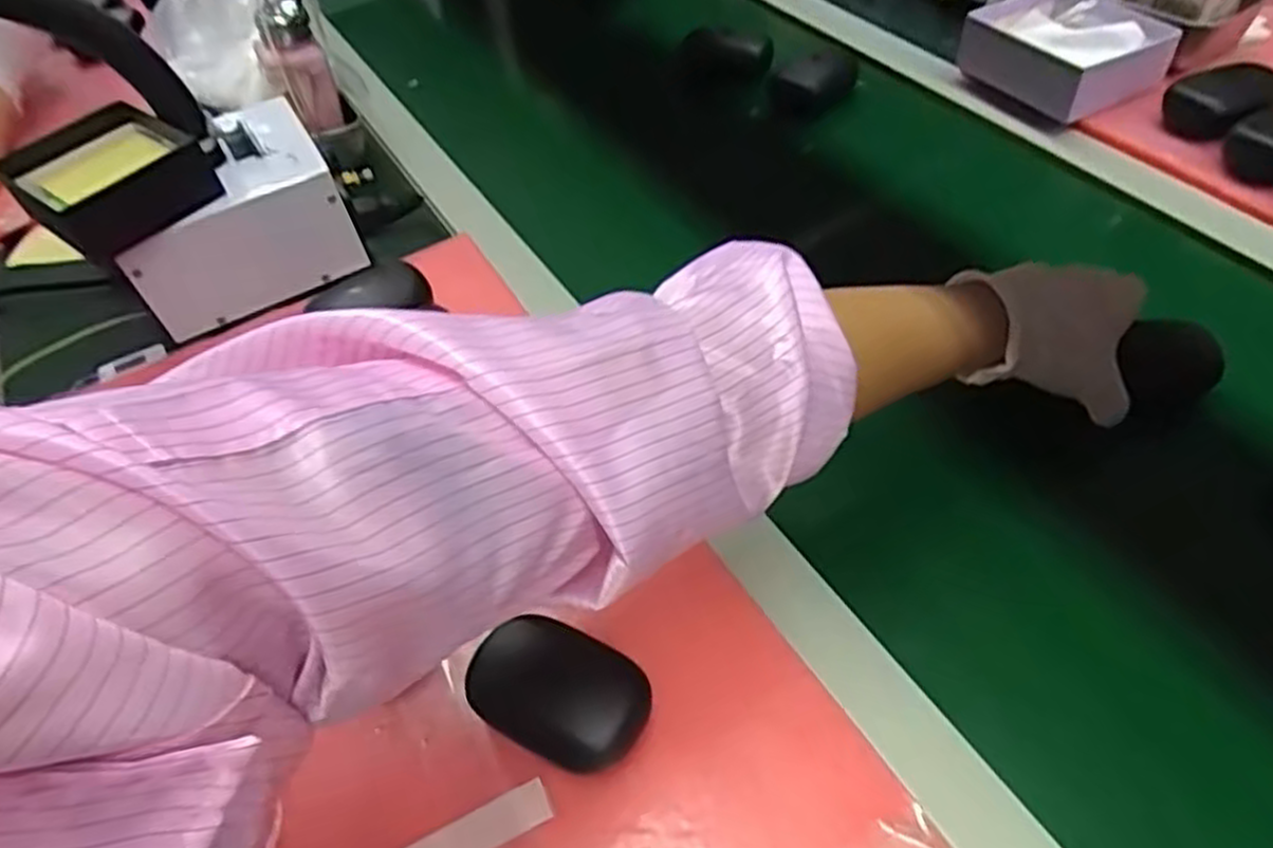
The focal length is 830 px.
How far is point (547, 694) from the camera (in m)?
0.377
